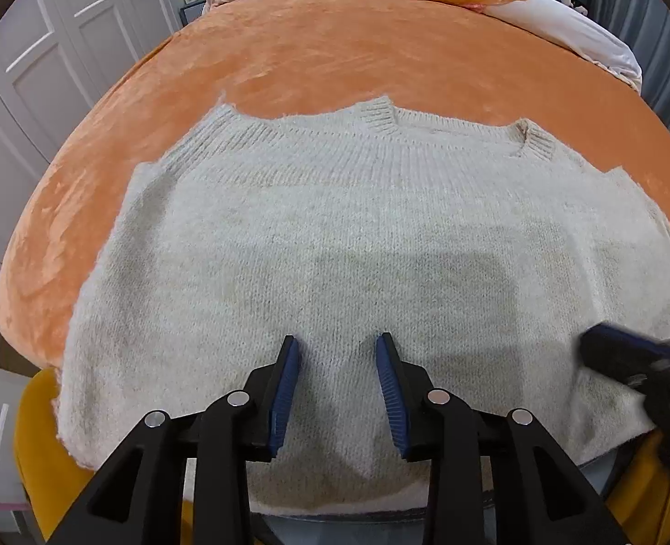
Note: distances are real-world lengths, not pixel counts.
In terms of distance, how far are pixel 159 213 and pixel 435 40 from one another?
46.5 cm

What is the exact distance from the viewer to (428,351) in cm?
12.1

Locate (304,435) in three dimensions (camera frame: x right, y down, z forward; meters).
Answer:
(-0.013, 0.070, 0.108)

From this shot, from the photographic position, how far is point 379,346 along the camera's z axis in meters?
0.115

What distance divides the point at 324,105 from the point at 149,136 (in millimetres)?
190

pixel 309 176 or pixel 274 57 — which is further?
pixel 274 57

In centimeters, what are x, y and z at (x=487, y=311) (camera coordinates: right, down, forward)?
(7.7, 2.0, 12.7)

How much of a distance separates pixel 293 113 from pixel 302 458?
256 millimetres

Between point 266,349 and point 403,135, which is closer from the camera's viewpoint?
point 266,349

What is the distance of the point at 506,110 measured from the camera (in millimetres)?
230

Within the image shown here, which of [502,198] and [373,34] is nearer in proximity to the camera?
[502,198]

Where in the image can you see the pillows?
[580,35]

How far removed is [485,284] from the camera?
13.3 centimetres

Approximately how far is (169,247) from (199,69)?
13.07 inches

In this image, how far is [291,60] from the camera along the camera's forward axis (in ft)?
0.925

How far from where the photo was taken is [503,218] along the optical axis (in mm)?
149

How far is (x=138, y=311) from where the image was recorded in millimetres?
130

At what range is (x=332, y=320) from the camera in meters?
0.129
